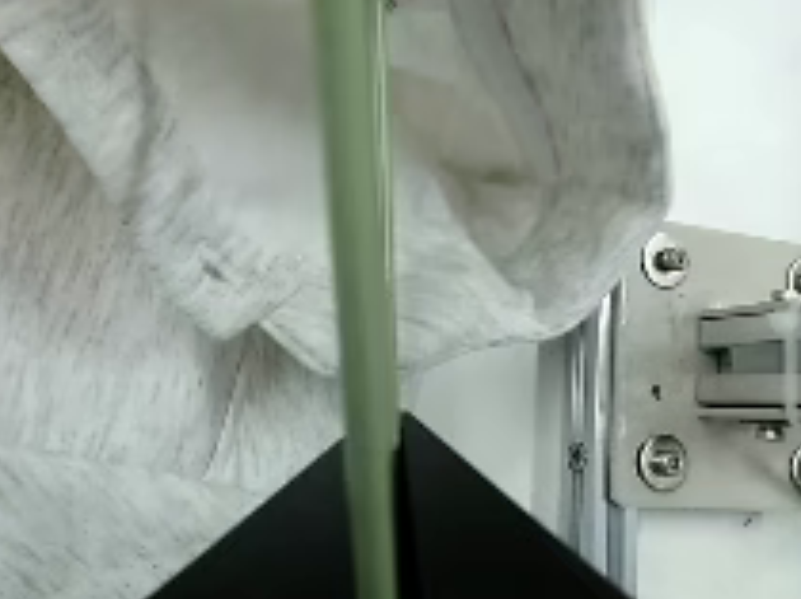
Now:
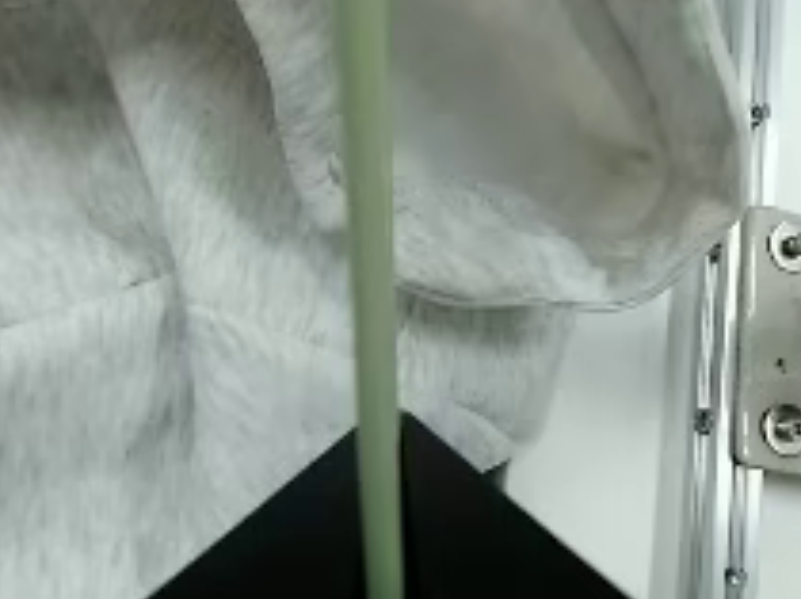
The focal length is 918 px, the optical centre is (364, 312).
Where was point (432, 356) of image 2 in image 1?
[266, 442]
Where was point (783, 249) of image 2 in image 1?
[657, 264]
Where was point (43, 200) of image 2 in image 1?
out of view
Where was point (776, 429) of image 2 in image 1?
[651, 463]
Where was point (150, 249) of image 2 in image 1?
out of view
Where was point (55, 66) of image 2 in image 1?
out of view
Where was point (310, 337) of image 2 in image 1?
[107, 456]
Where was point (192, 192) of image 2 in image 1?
out of view
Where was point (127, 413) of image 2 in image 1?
out of view
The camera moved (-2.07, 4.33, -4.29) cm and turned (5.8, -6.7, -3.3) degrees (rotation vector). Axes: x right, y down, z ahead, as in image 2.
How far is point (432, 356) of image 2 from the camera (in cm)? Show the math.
Match in image 1: (266, 442)
Lens distortion: small
With the camera's turn undone = (266, 442) rotated by (-5.8, 6.7, 3.3) degrees = (363, 535)
Parallax in y = 535 - 356 = 179 px
Pixels from centre = 535 - 312 = 223 px
Depth = (focal length * move down - pixels from centre * move ahead) / parallax = (918 * 4.33 - 223 * (-4.29)) / 179 = (3974.94 - (-956.67)) / 179 = 4931.61 / 179 = 27.6 cm
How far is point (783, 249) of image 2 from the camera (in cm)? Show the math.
Match in image 1: (657, 264)
Lens distortion: small
With the camera's turn undone = (657, 264) rotated by (-5.8, 6.7, 3.3) degrees = (780, 378)
Parallax in y = 378 - 249 = 129 px
Pixels from centre = 378 - 312 = 66 px
Depth = (focal length * move down - pixels from centre * move ahead) / parallax = (918 * 4.33 - 66 * (-4.29)) / 129 = (3974.94 - (-283.14)) / 129 = 4258.08 / 129 = 33.0 cm
